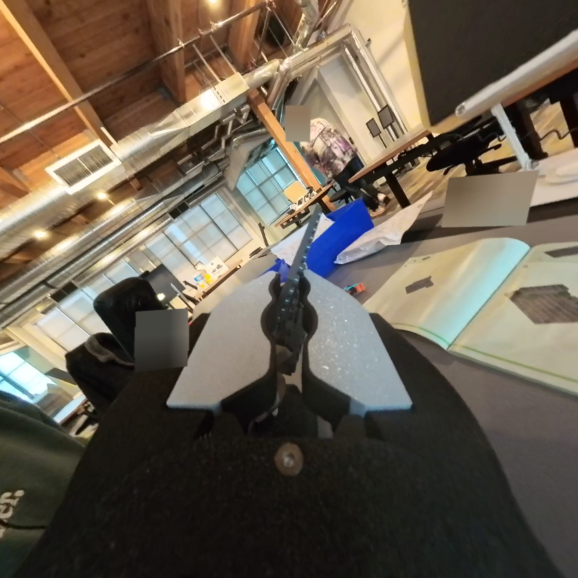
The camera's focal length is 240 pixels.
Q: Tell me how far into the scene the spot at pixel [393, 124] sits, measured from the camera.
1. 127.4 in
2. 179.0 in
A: 2
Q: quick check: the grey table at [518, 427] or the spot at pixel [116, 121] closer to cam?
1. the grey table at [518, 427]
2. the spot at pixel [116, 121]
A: 1
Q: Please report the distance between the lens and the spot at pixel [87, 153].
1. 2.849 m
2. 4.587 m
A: 1
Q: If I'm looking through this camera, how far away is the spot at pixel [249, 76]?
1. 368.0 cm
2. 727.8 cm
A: 1
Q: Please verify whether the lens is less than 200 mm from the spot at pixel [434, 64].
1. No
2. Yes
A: 1
